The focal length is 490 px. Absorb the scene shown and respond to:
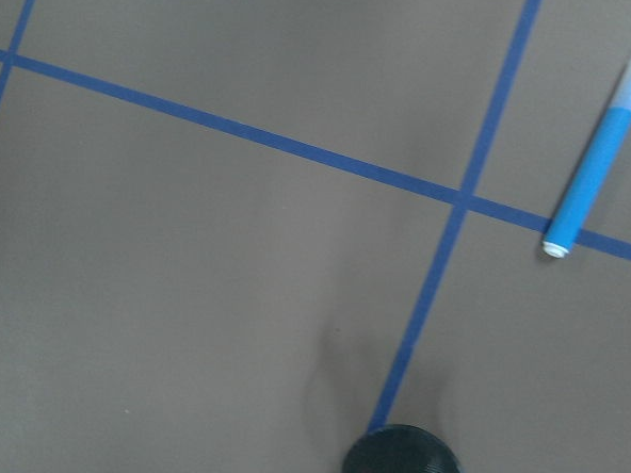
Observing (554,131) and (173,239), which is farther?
(173,239)

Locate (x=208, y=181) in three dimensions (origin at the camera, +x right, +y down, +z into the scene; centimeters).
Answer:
(-7.9, -4.0, 36.4)

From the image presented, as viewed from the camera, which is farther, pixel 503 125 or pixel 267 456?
pixel 267 456

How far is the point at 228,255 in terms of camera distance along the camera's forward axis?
0.358 metres

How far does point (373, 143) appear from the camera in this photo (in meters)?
0.332

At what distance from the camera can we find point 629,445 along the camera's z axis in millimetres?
283

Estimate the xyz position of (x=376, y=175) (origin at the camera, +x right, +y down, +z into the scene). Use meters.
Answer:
(0.041, -0.041, 0.330)

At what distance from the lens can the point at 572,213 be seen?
290mm

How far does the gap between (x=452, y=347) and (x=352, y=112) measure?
0.168 m

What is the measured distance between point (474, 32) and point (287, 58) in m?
0.126

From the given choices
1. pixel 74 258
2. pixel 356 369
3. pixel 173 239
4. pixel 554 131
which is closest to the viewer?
pixel 554 131

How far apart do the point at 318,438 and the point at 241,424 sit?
0.057 metres

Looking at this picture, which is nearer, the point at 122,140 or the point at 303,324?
the point at 303,324

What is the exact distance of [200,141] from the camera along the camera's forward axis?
36.7cm

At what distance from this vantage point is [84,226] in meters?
0.393

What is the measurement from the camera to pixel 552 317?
297mm

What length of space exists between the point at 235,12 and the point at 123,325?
0.249m

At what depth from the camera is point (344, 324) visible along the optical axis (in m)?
0.332

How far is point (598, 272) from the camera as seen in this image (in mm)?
291

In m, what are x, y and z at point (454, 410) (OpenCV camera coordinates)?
(0.088, 0.110, 0.311)

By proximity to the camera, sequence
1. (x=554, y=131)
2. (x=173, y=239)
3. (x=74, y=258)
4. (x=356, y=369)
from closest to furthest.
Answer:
(x=554, y=131)
(x=356, y=369)
(x=173, y=239)
(x=74, y=258)

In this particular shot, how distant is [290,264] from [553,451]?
201 millimetres
